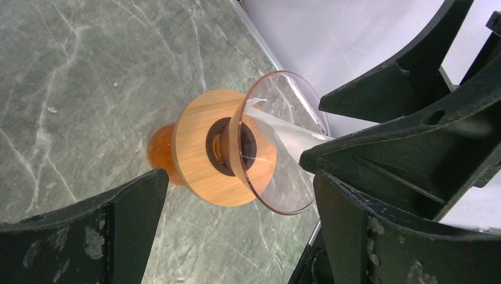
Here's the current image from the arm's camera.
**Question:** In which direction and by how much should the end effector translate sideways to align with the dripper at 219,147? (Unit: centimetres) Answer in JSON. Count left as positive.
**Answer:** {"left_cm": 2.5}

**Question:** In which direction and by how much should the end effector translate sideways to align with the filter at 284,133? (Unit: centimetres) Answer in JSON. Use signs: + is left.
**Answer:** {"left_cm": -3.0}

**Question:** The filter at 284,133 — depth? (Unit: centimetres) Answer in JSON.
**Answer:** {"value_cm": 18.3}

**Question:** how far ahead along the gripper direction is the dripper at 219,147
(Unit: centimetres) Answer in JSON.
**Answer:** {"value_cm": 7.5}

